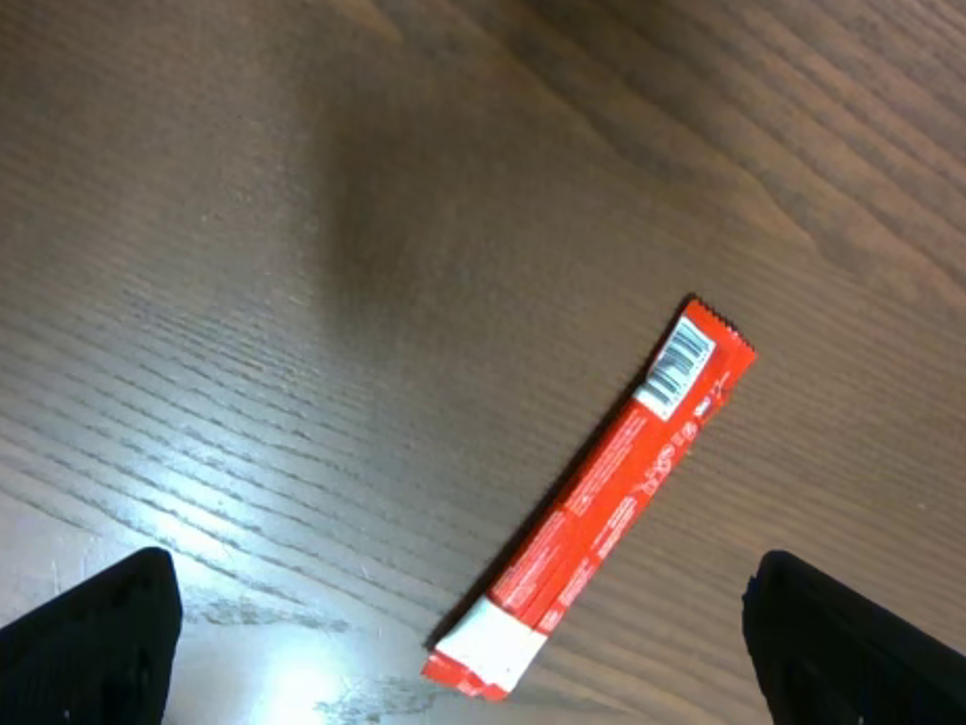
**Relative to the barcode, is a rightward gripper move in the camera view a move away from or toward it?**
toward

**Tap the barcode on its side farthest from the red packet at pixel [483, 654]. Does it scoot left or right as the camera sees it?**
left

